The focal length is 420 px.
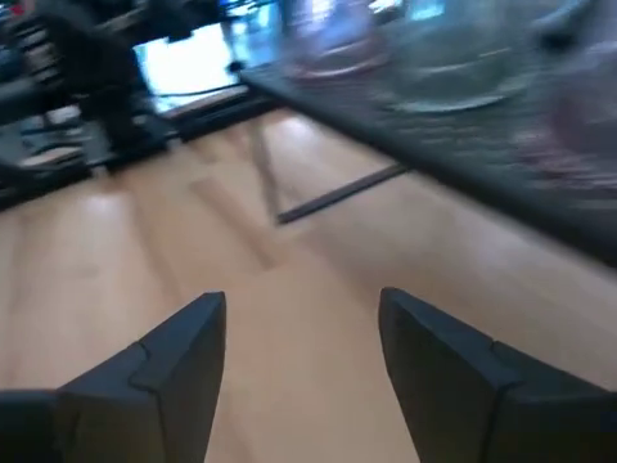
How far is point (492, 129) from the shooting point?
18.0 cm

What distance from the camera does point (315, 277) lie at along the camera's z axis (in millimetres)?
326

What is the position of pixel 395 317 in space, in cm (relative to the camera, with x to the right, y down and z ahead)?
(1.9, 1.9, 9.7)

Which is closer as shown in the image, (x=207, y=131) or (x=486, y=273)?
(x=486, y=273)

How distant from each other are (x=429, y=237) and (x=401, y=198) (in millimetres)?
63

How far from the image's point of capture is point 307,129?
0.564m

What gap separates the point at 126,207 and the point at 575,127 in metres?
0.439

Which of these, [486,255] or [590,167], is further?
[486,255]

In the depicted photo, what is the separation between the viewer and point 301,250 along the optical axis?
0.355 meters

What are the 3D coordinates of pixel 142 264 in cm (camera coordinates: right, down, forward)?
(-15.4, 3.0, 37.2)

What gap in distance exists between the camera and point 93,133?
24.32 inches

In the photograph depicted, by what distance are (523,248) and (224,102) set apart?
0.490 metres

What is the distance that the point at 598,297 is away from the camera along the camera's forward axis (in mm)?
278

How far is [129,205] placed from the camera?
0.469 meters

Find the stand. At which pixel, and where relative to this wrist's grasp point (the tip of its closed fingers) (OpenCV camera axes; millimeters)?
(464, 148), offset (61, -52, 60)

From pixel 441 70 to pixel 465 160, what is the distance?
0.183ft

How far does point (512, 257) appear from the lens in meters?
0.316

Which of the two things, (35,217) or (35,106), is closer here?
(35,217)
